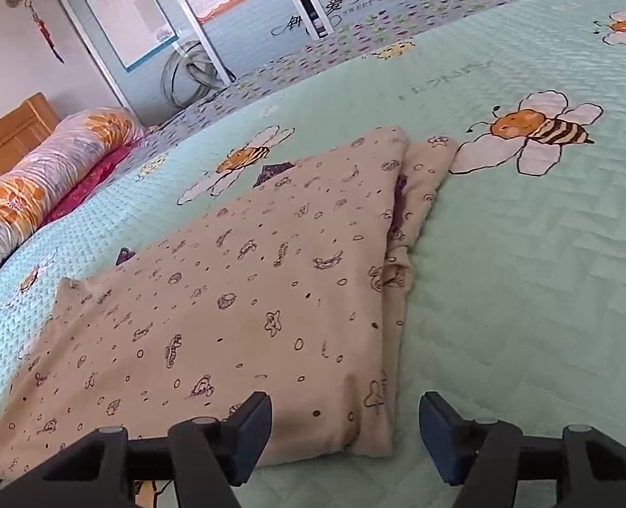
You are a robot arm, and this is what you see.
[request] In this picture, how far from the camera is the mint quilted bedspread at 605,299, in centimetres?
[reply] 14
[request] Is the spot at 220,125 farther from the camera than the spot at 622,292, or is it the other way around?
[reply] spot at 220,125
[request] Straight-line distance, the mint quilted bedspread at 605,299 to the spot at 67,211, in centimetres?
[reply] 143
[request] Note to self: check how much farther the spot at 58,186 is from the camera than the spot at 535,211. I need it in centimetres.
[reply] 101
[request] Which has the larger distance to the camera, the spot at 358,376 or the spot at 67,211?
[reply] spot at 67,211
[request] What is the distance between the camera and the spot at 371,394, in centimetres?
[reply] 16
